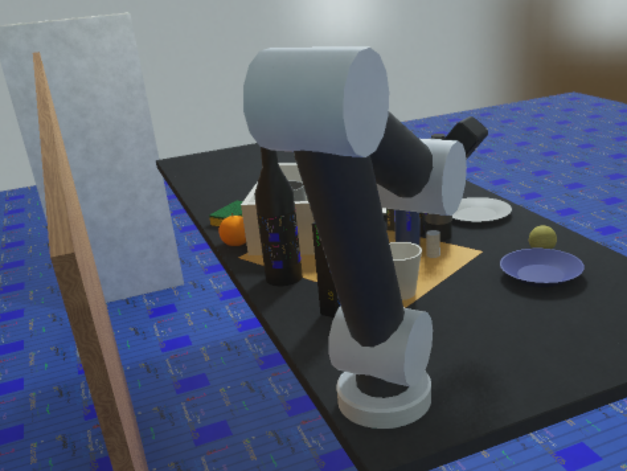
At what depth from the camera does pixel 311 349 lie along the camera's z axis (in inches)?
44.19

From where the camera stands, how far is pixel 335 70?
642 mm

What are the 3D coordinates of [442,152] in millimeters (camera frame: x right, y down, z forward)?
(175, -112, 917)

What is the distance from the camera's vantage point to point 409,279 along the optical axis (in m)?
1.236

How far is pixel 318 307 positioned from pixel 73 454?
5.035 feet

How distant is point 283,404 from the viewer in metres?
2.517

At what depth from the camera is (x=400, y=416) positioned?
901 mm

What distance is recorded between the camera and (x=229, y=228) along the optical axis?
5.031ft

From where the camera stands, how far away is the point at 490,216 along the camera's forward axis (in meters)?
1.596

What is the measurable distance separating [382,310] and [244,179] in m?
1.268

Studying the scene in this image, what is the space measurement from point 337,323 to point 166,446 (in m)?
1.663

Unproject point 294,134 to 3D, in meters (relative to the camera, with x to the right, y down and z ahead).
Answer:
(-0.019, -0.099, 0.678)

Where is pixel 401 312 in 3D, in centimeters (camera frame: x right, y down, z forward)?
(11.6, 10.2, 87.5)

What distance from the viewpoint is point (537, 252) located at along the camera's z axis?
4.433 ft

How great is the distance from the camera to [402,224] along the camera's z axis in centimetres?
140.0

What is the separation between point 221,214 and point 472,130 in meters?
0.809
